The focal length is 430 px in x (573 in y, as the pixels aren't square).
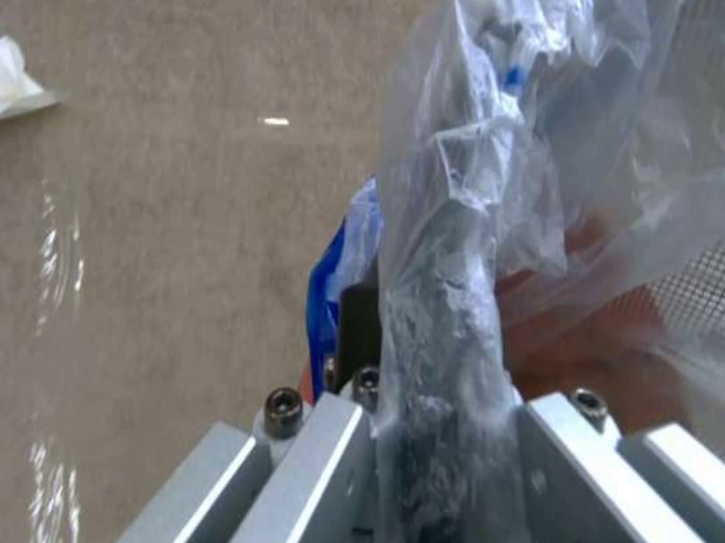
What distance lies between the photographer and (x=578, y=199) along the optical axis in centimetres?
14.7

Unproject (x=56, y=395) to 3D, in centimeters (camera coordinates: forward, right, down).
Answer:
(39.1, -27.9, 8.5)

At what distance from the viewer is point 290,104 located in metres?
0.620

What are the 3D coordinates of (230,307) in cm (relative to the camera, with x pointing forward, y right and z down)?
(48.1, -14.6, 3.0)

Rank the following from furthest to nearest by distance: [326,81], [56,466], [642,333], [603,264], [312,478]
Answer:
1. [326,81]
2. [56,466]
3. [642,333]
4. [603,264]
5. [312,478]

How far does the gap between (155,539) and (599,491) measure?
0.069m

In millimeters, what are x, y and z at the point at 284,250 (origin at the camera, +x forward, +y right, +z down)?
(531, -96, -20)

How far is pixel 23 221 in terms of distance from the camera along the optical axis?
0.435 m

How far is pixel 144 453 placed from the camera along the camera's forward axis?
400 mm

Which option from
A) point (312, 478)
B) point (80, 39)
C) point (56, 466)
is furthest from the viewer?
point (80, 39)

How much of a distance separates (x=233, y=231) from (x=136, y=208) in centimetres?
10.5

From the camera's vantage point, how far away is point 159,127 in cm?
53.1

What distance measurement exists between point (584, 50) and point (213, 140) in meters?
0.504

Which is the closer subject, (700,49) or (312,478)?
(312,478)

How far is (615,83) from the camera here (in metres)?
0.130

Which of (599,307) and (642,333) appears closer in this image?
(599,307)

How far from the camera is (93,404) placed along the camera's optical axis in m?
0.399

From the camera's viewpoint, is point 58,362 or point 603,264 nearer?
point 603,264

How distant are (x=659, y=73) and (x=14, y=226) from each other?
1.743 feet

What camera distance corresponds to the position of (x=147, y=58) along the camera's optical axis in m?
0.560

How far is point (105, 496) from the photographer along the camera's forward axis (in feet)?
1.238

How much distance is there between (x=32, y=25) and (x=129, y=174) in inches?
7.48

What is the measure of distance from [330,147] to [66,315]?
0.354 m
